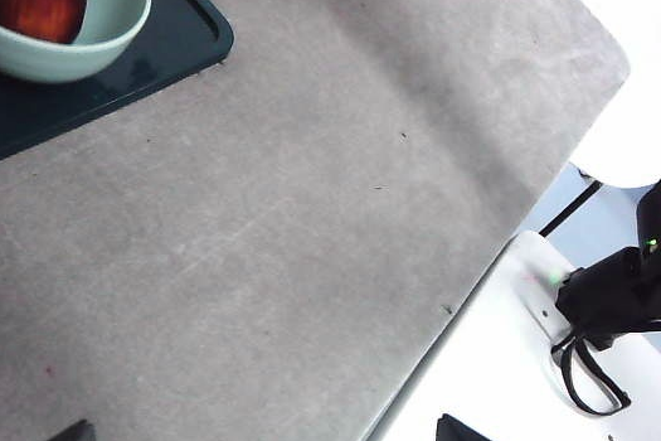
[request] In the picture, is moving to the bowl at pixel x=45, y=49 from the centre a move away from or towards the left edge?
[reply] Towards.
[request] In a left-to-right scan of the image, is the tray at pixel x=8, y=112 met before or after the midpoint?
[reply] Before.
